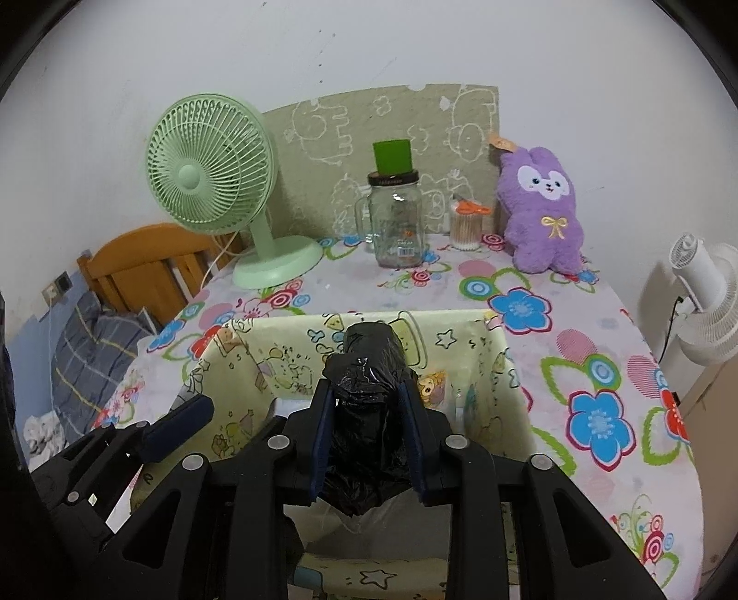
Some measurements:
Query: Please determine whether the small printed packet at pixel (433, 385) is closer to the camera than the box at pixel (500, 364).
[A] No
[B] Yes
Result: A
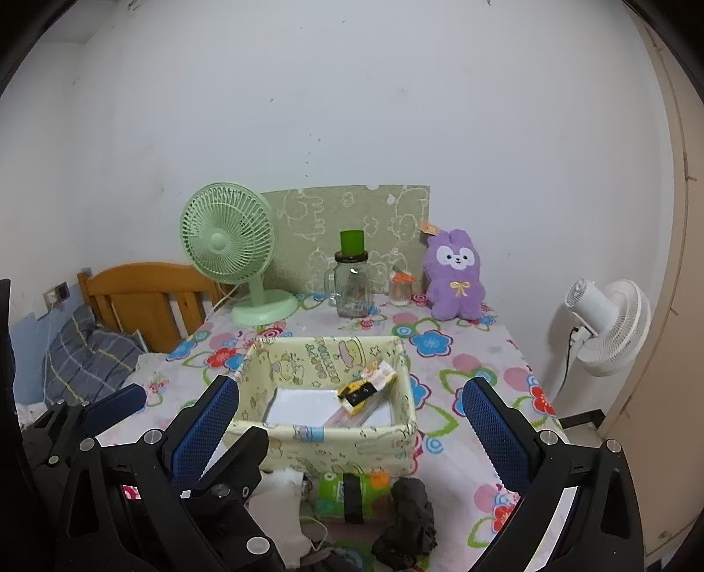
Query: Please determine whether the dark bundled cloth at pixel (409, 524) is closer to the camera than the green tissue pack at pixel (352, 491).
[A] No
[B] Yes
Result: B
